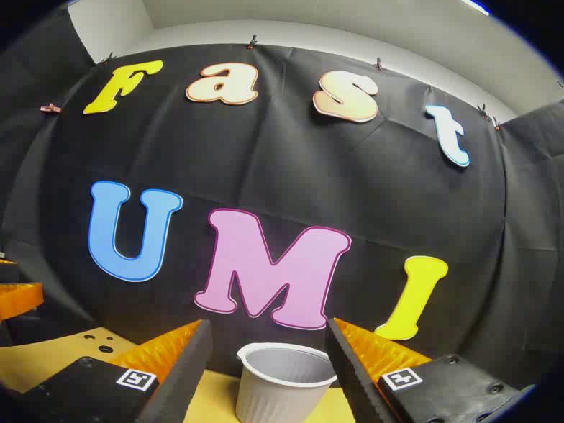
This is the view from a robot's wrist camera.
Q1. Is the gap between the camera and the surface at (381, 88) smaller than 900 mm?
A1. Yes.

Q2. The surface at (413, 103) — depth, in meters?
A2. 0.645 m.

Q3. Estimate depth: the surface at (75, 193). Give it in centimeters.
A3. 55.3 cm.

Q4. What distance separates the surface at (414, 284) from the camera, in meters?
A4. 0.541 m.

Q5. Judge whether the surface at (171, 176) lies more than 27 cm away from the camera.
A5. Yes.

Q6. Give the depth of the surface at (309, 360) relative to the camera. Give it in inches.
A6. 17.5 in.

